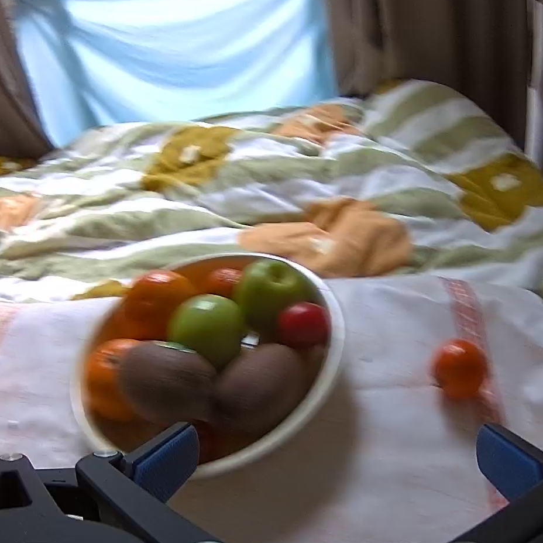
From the camera's view, to reach the small red fruit seen at (303, 325), which way must the small orange seen at (460, 368) travel horizontally? Answer: Left
Measured against the small orange seen at (460, 368), does the cream bowl seen at (334, 339) sit left or right in the frame? Answer: Left
Is the small red fruit seen at (303, 325) wider than 6 cm in width? Answer: Nope
